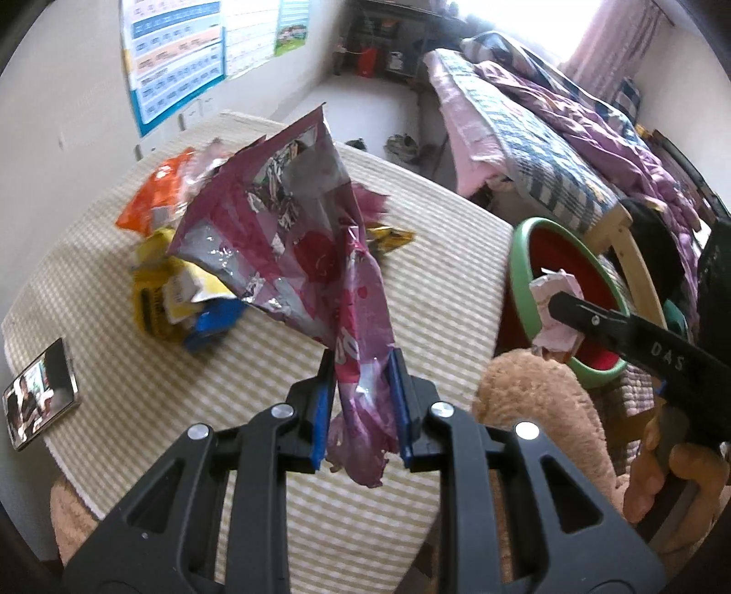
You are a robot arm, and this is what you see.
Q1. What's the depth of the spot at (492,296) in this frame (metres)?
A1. 0.284 m

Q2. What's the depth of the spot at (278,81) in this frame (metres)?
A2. 1.013 m

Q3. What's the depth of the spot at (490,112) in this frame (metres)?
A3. 0.534 m

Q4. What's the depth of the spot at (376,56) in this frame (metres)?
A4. 1.735 m

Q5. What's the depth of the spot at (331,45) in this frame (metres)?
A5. 1.467 m

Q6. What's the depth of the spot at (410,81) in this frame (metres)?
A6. 1.843 m

